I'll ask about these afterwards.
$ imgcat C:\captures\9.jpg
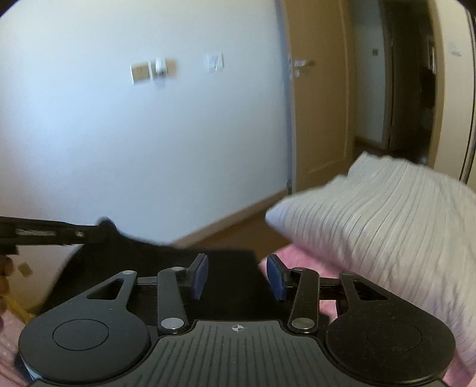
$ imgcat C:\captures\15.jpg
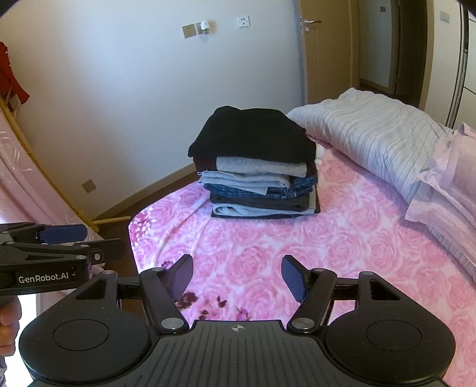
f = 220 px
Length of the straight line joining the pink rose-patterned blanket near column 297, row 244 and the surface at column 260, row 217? Around 0.4 feet
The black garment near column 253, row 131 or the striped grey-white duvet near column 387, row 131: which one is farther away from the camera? The striped grey-white duvet
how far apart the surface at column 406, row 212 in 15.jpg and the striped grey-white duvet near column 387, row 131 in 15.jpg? Around 1.0 feet
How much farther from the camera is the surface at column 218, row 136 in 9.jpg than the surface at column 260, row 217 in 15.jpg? 2.2 feet
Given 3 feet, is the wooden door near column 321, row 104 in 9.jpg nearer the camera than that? No
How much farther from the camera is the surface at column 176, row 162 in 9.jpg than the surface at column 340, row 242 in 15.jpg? 2.2 feet
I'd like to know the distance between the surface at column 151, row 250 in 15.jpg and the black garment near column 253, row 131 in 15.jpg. Around 1.3 feet
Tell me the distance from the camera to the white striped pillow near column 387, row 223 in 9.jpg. Around 1.2 feet
